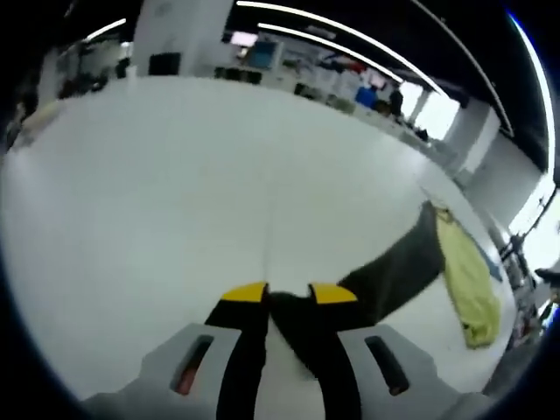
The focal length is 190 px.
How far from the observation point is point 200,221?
0.519 feet

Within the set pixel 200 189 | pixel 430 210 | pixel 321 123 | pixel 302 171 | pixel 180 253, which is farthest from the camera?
pixel 321 123

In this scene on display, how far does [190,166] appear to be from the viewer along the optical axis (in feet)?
0.677

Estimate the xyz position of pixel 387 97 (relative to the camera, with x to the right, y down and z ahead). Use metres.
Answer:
(2.824, -3.050, 4.049)

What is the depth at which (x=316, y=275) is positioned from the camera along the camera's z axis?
15.9 cm

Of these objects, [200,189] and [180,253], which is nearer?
[180,253]

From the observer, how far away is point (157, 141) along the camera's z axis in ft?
0.734

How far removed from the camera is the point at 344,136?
0.499 m

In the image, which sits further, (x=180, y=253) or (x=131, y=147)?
(x=131, y=147)

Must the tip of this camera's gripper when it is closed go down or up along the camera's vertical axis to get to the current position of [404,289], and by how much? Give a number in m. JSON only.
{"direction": "down", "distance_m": 0.046}

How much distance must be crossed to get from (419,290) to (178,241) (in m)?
0.277

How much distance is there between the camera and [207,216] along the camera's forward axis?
165mm

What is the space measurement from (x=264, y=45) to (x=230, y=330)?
2351mm

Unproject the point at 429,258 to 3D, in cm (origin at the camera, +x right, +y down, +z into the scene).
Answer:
(22.2, 8.3, 21.9)

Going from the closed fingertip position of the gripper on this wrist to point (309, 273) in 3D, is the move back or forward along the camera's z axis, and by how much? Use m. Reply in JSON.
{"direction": "forward", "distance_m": 0.034}

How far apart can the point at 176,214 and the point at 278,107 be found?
1.582 feet

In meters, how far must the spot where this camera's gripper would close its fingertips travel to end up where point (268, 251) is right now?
0.040

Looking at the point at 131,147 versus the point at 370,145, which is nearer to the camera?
the point at 131,147

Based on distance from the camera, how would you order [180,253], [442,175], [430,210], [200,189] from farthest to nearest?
[442,175]
[430,210]
[200,189]
[180,253]

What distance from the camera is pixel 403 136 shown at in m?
2.215

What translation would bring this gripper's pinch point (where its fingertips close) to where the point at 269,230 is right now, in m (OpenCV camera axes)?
(-0.015, -0.026, 0.054)

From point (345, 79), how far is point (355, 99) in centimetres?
32.4

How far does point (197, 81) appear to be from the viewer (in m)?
0.586

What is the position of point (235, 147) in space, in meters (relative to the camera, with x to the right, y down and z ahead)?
(-0.079, -0.089, 0.269)

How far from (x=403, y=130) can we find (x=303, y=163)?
257.5 centimetres

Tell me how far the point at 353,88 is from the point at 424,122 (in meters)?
4.053

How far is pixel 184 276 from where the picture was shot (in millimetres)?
119
